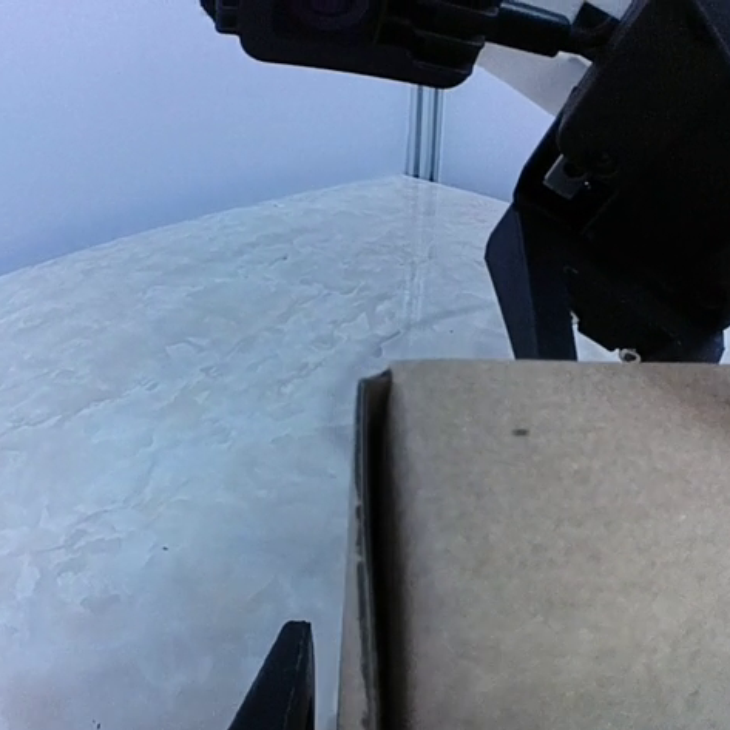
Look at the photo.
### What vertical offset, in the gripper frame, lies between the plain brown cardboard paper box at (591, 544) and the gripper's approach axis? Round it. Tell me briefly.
I'd say 5 centimeters up.

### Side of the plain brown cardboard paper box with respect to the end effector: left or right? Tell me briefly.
That's right.

